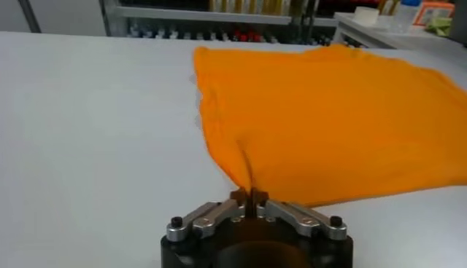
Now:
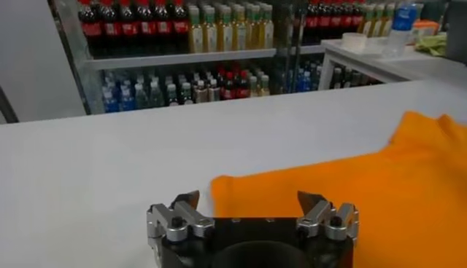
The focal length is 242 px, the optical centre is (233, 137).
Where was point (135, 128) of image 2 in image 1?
[146, 49]
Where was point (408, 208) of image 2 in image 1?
[332, 114]
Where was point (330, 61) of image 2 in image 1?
[341, 34]
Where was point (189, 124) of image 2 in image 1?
[189, 51]
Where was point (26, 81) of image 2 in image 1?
[61, 25]
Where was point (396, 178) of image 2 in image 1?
[335, 100]
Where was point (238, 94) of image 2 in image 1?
hidden
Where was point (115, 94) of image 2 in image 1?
hidden
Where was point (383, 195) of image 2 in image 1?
[318, 106]
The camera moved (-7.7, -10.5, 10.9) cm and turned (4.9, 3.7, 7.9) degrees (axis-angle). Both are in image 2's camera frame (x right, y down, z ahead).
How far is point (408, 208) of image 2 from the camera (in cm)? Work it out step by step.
In image 1: (332, 114)
Lens distortion: small
With the camera's turn undone = (332, 114) rotated by (-4.9, -3.7, -7.9) degrees = (311, 123)
Disparity in x = 311 - 408 = -97 px
Pixels from centre = 311 - 233 = 78 px
Depth = (focal length · move right - pixels from centre · move ahead) / disparity = (242 · (-7.7) - 78 · 10.9) / (-97) = (-1863.4 - 850.2) / (-97) = -2713.6 / (-97) = 28.0 cm
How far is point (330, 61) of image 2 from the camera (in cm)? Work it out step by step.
In image 1: (341, 34)
Lens distortion: small
With the camera's turn undone = (341, 34) rotated by (-4.9, -3.7, -7.9) degrees = (307, 48)
Disparity in x = 307 - 330 = -23 px
Pixels from centre = 307 - 233 = 74 px
Depth = (focal length · move right - pixels from centre · move ahead) / disparity = (242 · (-7.7) - 74 · 10.9) / (-23) = (-1863.4 - 806.6) / (-23) = -2670 / (-23) = 116.1 cm
